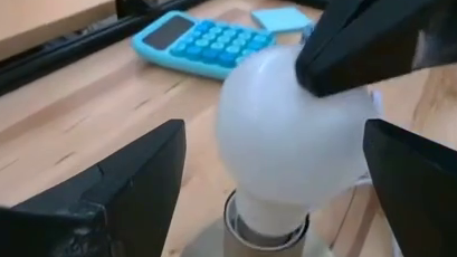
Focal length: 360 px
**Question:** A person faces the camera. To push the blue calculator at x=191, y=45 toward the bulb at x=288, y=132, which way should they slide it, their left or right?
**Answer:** left

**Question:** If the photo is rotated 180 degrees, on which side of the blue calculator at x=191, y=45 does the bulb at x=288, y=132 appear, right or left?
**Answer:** left

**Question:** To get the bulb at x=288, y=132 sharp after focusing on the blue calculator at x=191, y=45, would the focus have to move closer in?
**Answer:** yes

